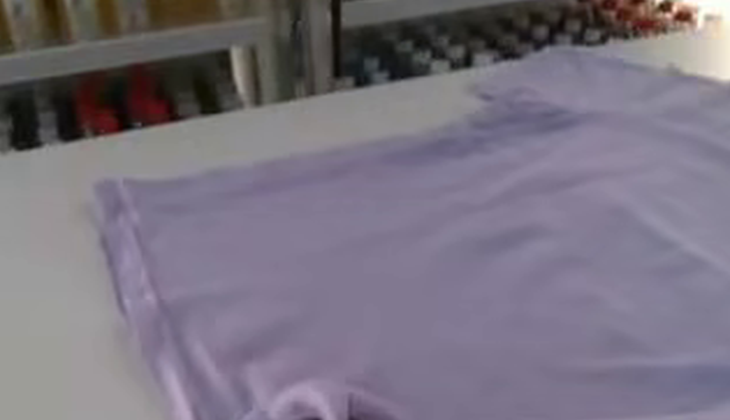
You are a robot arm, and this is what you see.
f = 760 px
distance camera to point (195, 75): 1.297 m
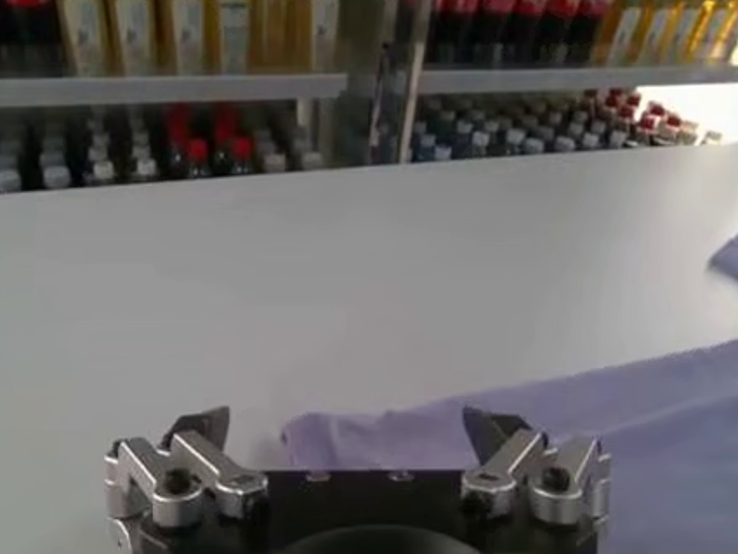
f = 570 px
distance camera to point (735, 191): 0.534 m
